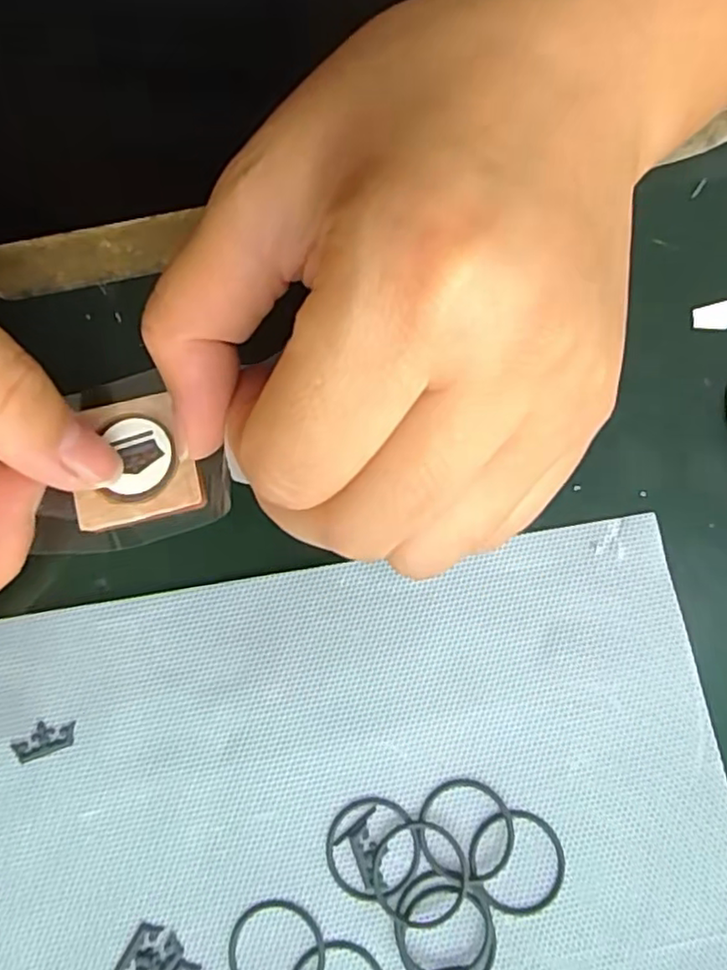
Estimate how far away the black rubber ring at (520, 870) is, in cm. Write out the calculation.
Endpoints: (514, 809), (514, 915)
Physical span ≈ 2.3 cm
Span in the image = 915 - 809 = 106 px
Focal length ≈ 660 px
Distance = focal length * physical span / span in the image = 660 * 2.3 / 106 = 14.3 cm
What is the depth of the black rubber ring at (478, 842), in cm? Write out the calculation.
Endpoints: (464, 778), (464, 882)
Physical span ≈ 2.2 cm
Span in the image = 882 - 778 = 104 px
Distance = focal length * physical span / span in the image = 660 * 2.2 / 104 = 14.0 cm
